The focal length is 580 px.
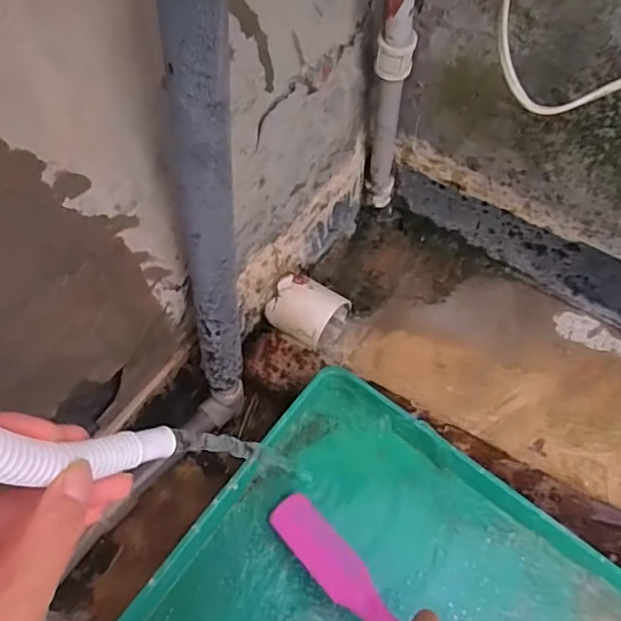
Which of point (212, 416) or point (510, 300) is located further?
point (510, 300)

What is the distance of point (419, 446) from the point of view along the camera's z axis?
1.847ft

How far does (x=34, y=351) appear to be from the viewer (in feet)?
1.275

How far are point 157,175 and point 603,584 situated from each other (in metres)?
0.528

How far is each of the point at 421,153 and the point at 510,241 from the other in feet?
0.501

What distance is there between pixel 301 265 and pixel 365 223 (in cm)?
14.4

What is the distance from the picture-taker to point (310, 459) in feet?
1.828

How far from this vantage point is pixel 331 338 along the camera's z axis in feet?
2.275

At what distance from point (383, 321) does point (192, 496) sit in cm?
29.9

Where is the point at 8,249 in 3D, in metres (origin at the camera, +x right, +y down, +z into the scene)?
(-0.182, -0.037, 0.346)

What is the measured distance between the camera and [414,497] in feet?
1.798

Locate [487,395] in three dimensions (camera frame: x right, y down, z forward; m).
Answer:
(0.200, 0.096, 0.650)

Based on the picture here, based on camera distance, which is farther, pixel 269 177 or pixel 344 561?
pixel 269 177

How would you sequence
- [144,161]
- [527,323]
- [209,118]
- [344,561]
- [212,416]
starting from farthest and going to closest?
[527,323] → [212,416] → [344,561] → [144,161] → [209,118]

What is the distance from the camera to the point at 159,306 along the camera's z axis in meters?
0.477

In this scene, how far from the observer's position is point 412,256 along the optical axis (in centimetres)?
75.9

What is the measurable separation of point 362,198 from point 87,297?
1.420 feet

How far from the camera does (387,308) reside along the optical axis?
71.8 centimetres

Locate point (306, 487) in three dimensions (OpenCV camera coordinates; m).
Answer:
(-0.004, 0.167, 0.544)

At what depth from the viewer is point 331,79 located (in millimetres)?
557

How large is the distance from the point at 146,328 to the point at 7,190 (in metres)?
0.176

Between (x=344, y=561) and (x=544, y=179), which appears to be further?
(x=544, y=179)

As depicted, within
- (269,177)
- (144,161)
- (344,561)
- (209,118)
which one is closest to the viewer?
(209,118)
